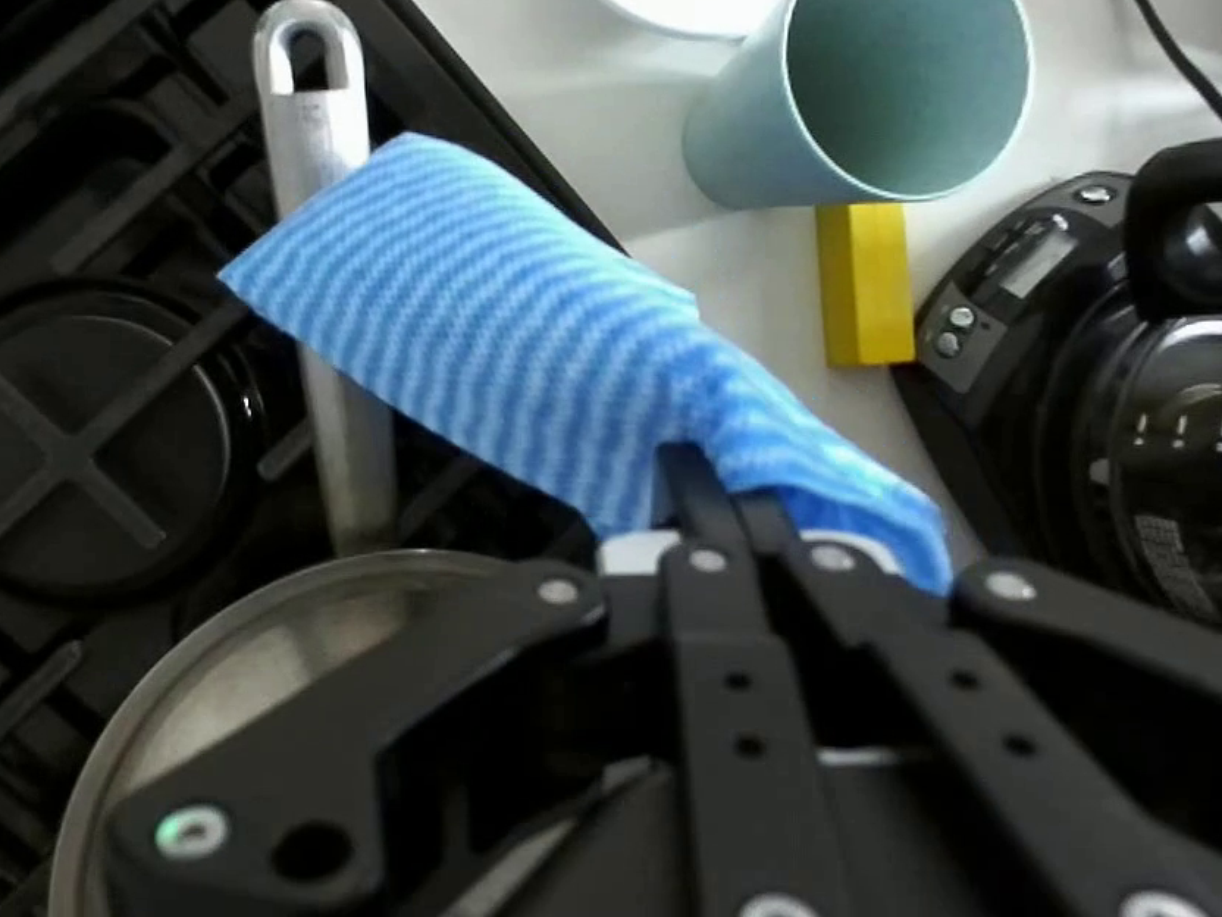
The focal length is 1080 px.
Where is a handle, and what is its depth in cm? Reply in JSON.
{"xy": [354, 460], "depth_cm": 30.7}
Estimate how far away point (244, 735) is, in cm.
9.8
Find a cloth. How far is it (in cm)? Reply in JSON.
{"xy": [479, 315], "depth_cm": 19.0}
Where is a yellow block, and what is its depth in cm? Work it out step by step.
Position in the image: (865, 285)
Endpoints: (820, 288), (909, 282)
Size in pixels = √((909 - 820)² + (288 - 282)²) = 89 px
True size ≈ 3.5 cm
Distance from the camera = focal length × true size / size in pixels = 1080 × 3.5 / 89 = 42.5 cm
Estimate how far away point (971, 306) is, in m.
0.45
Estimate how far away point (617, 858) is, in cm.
8.5
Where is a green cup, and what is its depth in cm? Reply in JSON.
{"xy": [742, 140], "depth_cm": 38.9}
